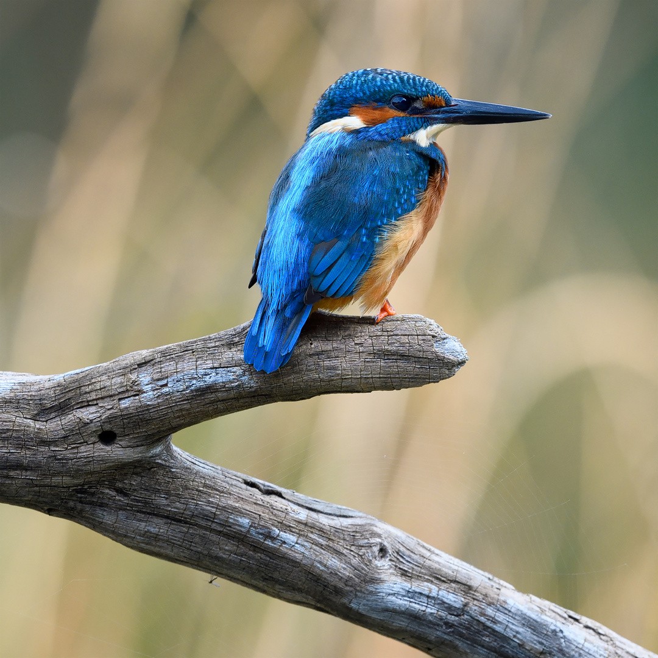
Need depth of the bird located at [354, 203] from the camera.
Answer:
Looks like 31.3 cm.
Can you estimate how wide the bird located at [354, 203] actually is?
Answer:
My estimate is 5.0 cm.
